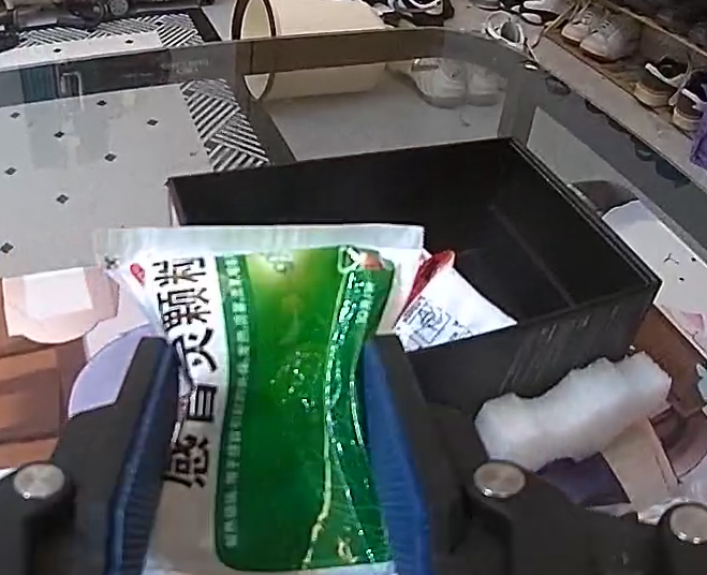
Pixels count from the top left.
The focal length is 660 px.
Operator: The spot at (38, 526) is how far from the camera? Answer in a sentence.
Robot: The spot at (38, 526) sits 0.072 metres from the camera.
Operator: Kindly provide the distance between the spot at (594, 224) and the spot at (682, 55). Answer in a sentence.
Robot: Measured point to point, the spot at (594, 224) and the spot at (682, 55) are 1.601 metres apart.
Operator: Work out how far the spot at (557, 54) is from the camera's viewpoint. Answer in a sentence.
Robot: Relative to the camera, the spot at (557, 54) sits at a depth of 1.794 metres.
